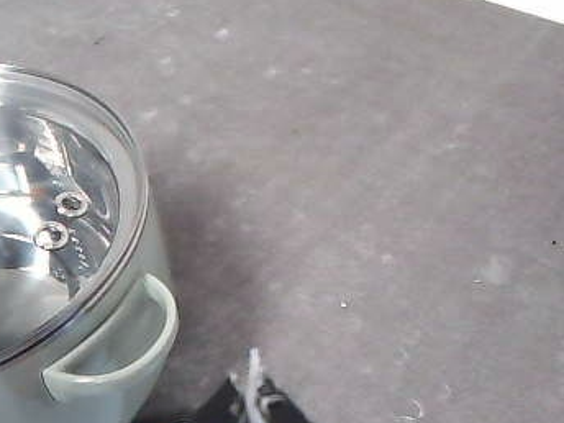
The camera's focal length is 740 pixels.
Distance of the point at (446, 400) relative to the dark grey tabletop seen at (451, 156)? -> 9.0 inches.
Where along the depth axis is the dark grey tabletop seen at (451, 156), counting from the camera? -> 24.0 inches.
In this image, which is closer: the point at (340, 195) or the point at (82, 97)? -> The point at (82, 97).
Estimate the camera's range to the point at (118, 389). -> 12.7 inches.
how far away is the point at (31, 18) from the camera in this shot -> 29.4 inches.
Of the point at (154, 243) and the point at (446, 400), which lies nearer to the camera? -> The point at (154, 243).
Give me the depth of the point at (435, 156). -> 24.0 inches.
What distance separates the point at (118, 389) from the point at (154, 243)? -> 3.6 inches.
